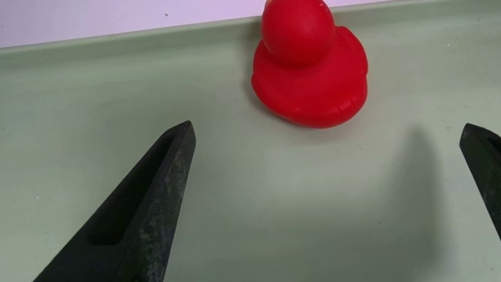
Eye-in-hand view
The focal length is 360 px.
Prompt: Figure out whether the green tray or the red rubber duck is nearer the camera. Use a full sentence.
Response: Depth-wise, of the red rubber duck and the green tray, the nearer is the red rubber duck.

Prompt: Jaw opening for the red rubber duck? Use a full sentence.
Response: The breadth of the red rubber duck is about 4.6 cm.

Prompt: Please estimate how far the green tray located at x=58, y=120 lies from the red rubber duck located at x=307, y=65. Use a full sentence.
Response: The segment joining the green tray and the red rubber duck has a length of 11.5 cm.

